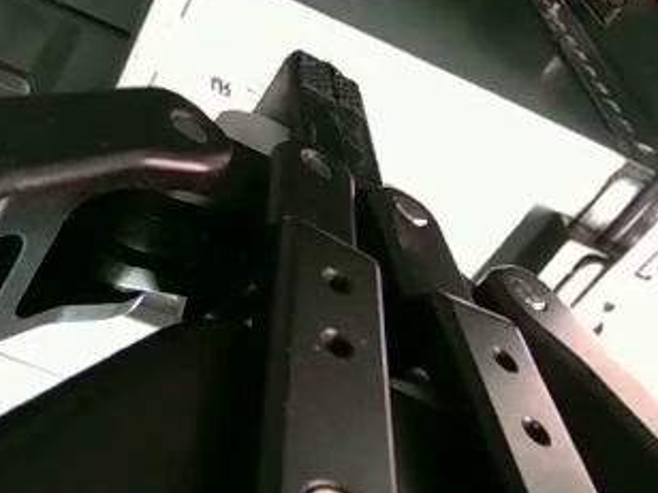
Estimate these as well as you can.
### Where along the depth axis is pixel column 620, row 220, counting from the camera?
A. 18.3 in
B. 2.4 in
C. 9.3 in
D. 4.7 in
C. 9.3 in

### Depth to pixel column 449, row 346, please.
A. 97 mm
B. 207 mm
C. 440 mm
A. 97 mm

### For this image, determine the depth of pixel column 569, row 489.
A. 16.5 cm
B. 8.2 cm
B. 8.2 cm

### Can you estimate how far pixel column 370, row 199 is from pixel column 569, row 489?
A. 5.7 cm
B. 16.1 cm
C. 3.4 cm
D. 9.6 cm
A. 5.7 cm

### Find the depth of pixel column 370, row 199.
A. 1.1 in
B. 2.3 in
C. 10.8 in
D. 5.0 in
D. 5.0 in

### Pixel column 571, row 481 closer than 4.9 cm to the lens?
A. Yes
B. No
B. No

